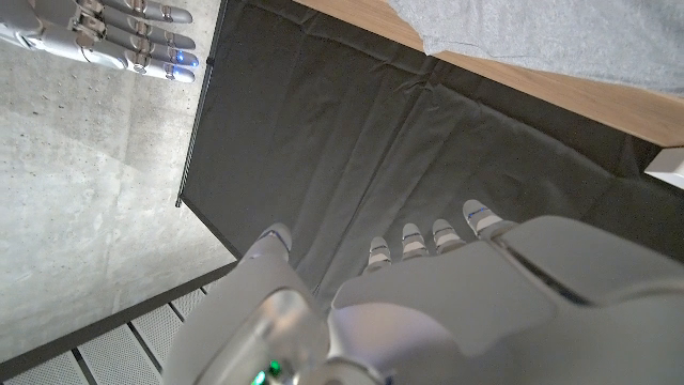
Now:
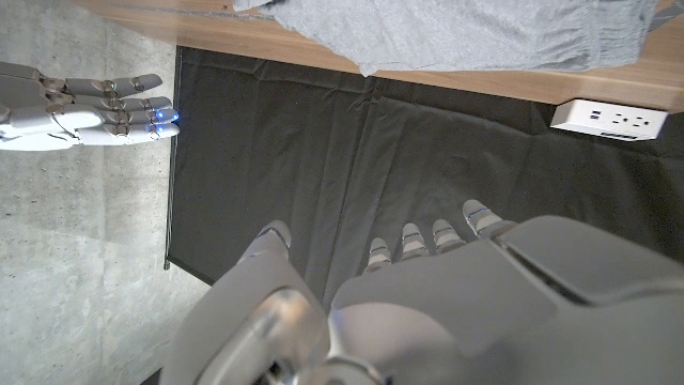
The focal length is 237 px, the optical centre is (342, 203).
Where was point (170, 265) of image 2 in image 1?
[182, 204]
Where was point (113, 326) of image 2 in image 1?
[121, 246]
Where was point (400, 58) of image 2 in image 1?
[479, 39]
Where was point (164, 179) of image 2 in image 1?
[190, 117]
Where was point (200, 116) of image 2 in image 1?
[237, 59]
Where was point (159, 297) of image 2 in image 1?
[167, 231]
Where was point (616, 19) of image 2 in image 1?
out of view
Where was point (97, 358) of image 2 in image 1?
[102, 271]
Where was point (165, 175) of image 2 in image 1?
[192, 114]
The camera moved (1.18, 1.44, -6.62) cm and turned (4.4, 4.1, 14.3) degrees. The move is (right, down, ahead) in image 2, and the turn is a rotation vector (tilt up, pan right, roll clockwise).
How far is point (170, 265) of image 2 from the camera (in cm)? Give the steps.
Same point in image 1: (182, 204)
Lens distortion: small
Without the rotation = (182, 204) rotated by (-4.4, -4.1, -14.3) degrees = (162, 267)
Shift in x = 162 - 170 = -8 px, too small to triangulate
Depth: about 113.0 cm
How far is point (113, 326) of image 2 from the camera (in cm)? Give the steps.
Same point in image 1: (121, 246)
Lens distortion: small, but non-square pixels can throw off triangulation
Depth: about 108.5 cm
